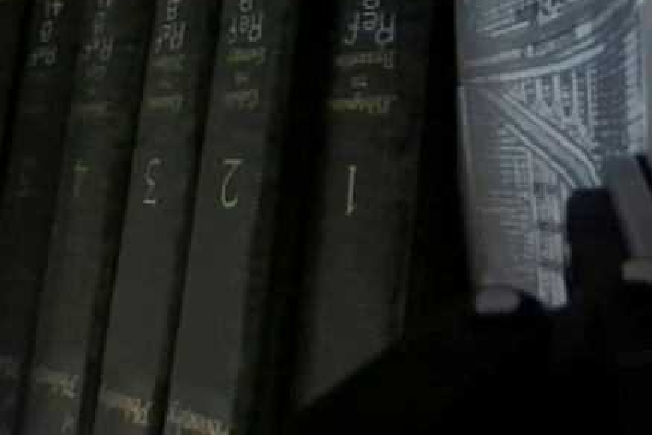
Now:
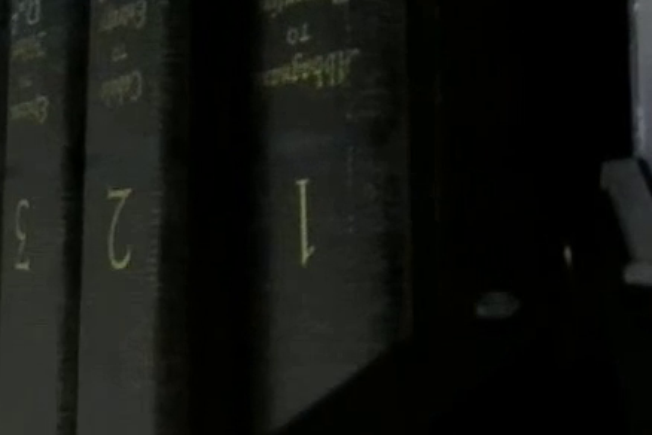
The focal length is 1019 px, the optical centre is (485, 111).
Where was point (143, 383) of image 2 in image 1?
[238, 275]
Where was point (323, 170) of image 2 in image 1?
[366, 162]
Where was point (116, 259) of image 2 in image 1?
[227, 201]
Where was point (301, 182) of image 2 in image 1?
[351, 167]
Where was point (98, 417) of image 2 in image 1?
[202, 295]
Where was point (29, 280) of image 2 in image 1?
[151, 210]
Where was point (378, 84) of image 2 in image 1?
[404, 117]
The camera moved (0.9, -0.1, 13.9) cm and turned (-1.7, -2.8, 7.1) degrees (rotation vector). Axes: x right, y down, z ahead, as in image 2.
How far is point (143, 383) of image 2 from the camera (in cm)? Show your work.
Same point in image 1: (238, 275)
Lens distortion: small
Corrected for the turn = (238, 275) rotated by (1.7, 2.8, -7.1) degrees = (311, 268)
Disparity in x = 311 - 143 = 168 px
Pixels from centre = 311 - 485 = -174 px
Depth = (focal length * move right - pixels from centre * move ahead) / disparity = (1019 * 0.9 - (-174) * 13.9) / 168 = (917.1 - (-2418.6)) / 168 = 3335.7 / 168 = 19.9 cm
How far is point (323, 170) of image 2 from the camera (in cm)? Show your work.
Same point in image 1: (366, 162)
Lens distortion: small
Corrected for the turn = (366, 162) rotated by (1.7, 2.8, -7.1) degrees = (422, 143)
Disparity in x = 422 - 323 = 99 px
Pixels from centre = 422 - 485 = -63 px
Depth = (focal length * move right - pixels from centre * move ahead) / disparity = (1019 * 0.9 - (-63) * 13.9) / 99 = (917.1 - (-875.7)) / 99 = 1792.8 / 99 = 18.1 cm
